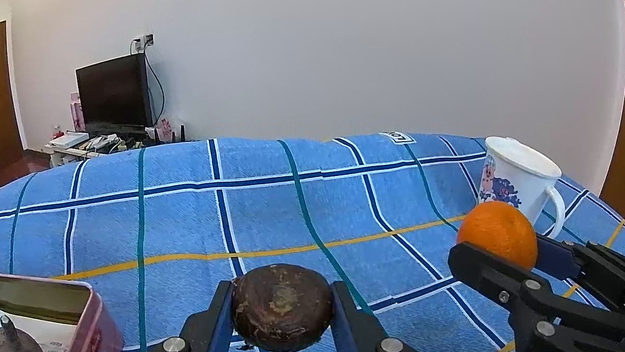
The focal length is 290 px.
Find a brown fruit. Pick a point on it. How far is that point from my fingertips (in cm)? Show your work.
Where the fingertips would meet: at (279, 290), depth ≈ 13.1 cm
Brown fruit: at (282, 307), depth ≈ 10.0 cm
Forward = object depth − fingertip depth = 10.0 − 13.1 = -3.1 cm
Right of the fingertips ≈ 0.1 cm
Down from the fingertips ≈ -0.2 cm
Total distance = √(forward² + right² + down²) = √((-3.1)² + 0.1² + (-0.2)²) = 3.1 cm
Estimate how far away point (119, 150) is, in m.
1.442
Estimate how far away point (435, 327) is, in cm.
17.4
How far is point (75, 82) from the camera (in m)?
1.830
